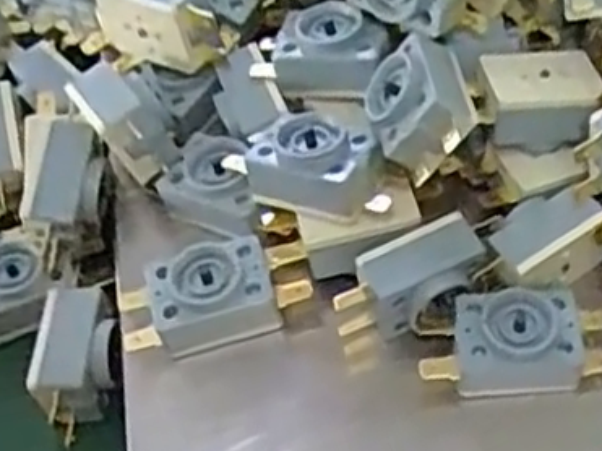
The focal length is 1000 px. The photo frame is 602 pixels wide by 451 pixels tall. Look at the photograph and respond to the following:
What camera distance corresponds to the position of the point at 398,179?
31.0 centimetres

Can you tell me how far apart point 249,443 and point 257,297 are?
0.044 metres

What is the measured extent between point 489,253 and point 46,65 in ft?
0.637

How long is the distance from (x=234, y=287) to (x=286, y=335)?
27 millimetres

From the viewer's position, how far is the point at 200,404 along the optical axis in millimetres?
313

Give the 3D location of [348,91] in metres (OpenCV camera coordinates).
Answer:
(0.016, -0.045, 0.337)

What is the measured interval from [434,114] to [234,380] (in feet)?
0.341

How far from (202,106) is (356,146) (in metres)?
0.080

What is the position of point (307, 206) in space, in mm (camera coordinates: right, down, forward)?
(2, -6, 316)

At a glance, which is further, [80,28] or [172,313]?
[80,28]

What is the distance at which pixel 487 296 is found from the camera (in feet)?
0.967

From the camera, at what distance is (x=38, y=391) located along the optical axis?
0.323 metres

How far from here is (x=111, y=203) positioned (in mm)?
360

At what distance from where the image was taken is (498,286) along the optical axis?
298mm

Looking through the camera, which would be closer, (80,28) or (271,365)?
(271,365)

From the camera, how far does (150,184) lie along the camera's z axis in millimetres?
349

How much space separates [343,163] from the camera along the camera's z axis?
11.82 inches

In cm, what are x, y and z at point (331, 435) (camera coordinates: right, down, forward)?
(0.9, 6.3, 29.8)

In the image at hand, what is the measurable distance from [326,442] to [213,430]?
3.5cm

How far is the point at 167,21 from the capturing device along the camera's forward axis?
0.348m
